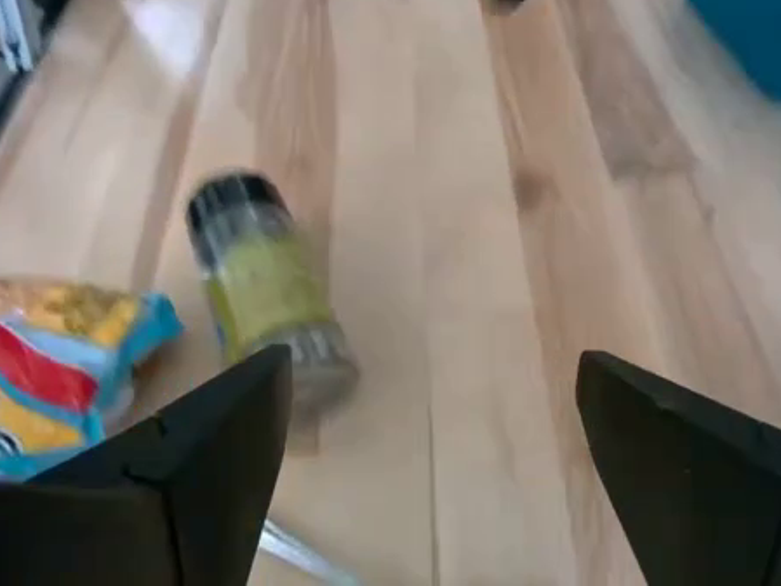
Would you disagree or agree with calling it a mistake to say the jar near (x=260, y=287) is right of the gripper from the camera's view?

agree

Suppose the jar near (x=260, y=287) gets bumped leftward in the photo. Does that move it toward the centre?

no

